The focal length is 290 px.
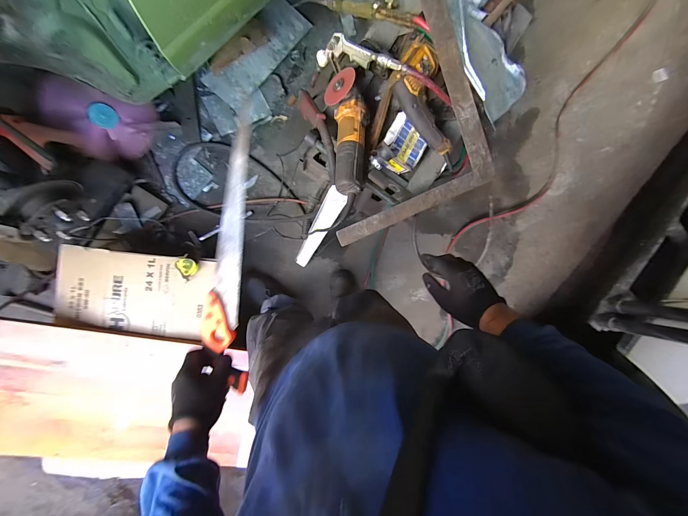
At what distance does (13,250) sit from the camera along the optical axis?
1082mm

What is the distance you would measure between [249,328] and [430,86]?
767 millimetres

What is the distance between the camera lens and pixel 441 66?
2.114 feet

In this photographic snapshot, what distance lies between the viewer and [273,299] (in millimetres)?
1193

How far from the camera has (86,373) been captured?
102.4cm

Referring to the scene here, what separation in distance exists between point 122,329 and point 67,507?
1.04 meters

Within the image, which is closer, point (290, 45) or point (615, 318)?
point (615, 318)

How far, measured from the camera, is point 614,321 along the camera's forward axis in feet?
3.47

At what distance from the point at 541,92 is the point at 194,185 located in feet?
5.75

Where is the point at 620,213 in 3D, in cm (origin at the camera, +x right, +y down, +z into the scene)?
(151.8, -24.4, 160.3)

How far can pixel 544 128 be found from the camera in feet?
4.83

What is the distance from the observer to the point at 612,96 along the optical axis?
153.0 cm

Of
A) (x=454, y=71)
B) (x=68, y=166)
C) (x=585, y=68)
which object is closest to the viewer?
(x=454, y=71)

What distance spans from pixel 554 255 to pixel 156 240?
6.628 feet

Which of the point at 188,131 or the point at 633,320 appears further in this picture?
the point at 188,131

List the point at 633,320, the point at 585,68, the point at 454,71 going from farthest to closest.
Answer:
1. the point at 585,68
2. the point at 633,320
3. the point at 454,71

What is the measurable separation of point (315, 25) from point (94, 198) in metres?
1.20

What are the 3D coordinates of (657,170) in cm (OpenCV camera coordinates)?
(164.6, -45.9, 153.4)

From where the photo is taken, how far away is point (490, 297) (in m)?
0.50

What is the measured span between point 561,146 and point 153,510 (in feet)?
6.47

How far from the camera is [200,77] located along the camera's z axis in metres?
1.25

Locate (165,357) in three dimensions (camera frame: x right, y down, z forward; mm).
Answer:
(-660, 368, 1078)

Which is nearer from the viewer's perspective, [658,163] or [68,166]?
[68,166]
